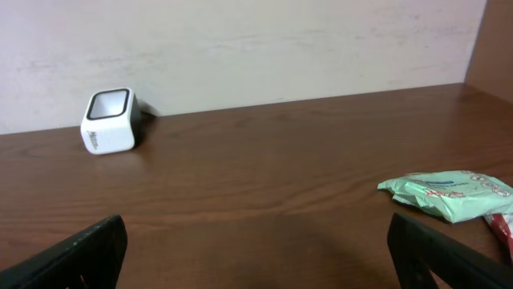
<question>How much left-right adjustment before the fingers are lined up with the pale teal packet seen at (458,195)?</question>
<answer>Estimate: 221mm right.</answer>
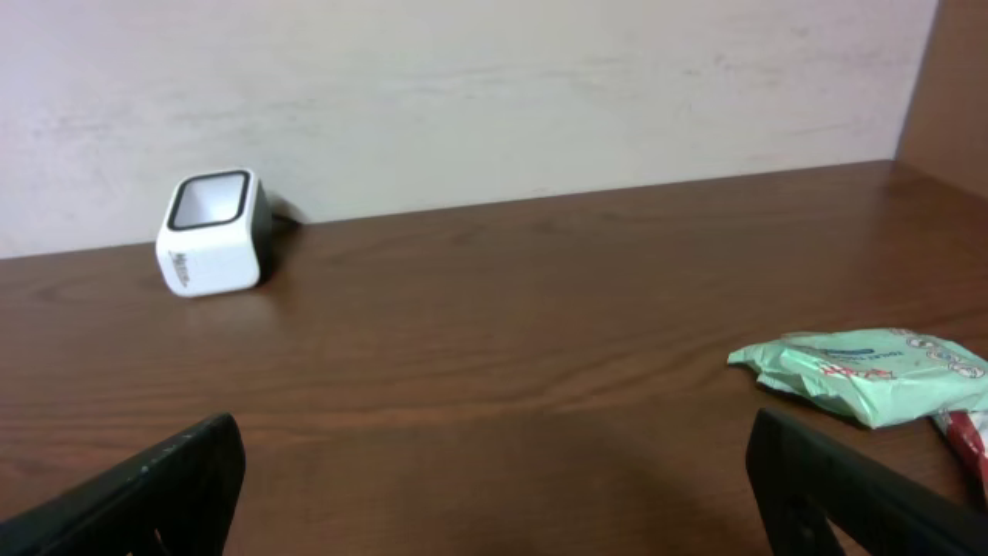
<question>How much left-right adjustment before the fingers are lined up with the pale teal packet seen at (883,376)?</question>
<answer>Estimate: 221mm right.</answer>
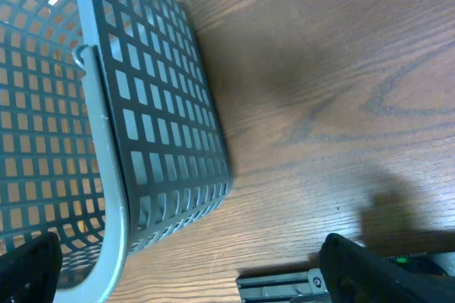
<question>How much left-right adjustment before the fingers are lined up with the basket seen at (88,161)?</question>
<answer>Estimate: 158mm left.</answer>
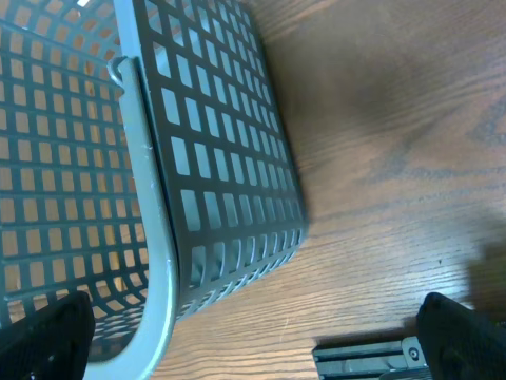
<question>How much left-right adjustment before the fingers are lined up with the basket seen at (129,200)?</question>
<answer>Estimate: 153mm left.</answer>
